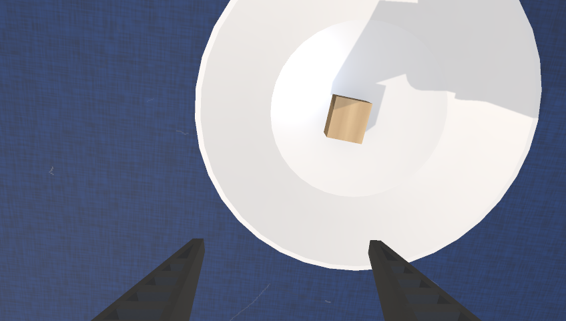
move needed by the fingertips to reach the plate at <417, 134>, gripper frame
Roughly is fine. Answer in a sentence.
Travel 3 inches to the right, 0 inches up and 4 inches forward.
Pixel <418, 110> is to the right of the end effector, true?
Yes
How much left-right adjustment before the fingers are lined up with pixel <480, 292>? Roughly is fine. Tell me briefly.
Probably 6 inches to the right.
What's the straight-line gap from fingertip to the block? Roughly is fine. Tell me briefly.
It's 4 inches.
